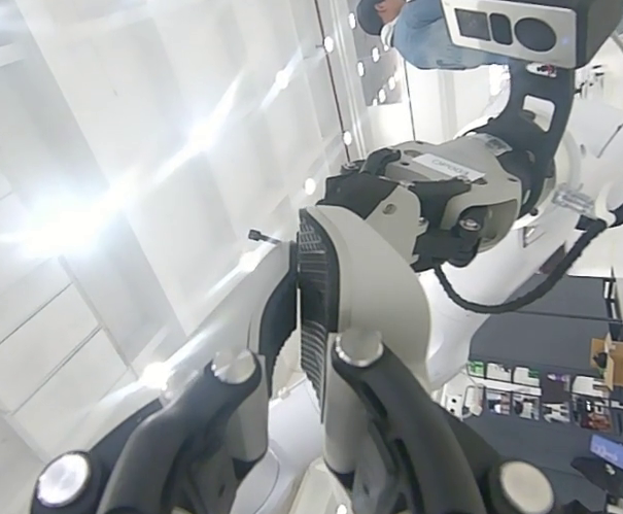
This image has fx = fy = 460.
### Depth of the spot at <254, 186> minus depth of the spot at <125, 337>?
a: 110 centimetres
b: 65 centimetres
a: 110 centimetres

### Camera-to-spot at <105, 341> range?
a: 77 centimetres
b: 35 centimetres
c: 367 centimetres
d: 168 centimetres
c: 367 centimetres

### Pick the nearer of the spot at <275, 135> and the spot at <79, 46>.
a: the spot at <79, 46>
b: the spot at <275, 135>
a: the spot at <79, 46>

### Looking from the camera, how much further away is the spot at <178, 283> than the spot at <257, 407>?
a: 210 centimetres
b: 1517 centimetres
c: 406 centimetres
d: 785 centimetres
c: 406 centimetres

### distance the spot at <105, 341> and the spot at <254, 186>
a: 220 centimetres
b: 108 centimetres
c: 53 centimetres
a: 220 centimetres

### Q: distance between the spot at <257, 407> and the spot at <178, 283>?
a: 424 centimetres
b: 622 centimetres
a: 424 centimetres

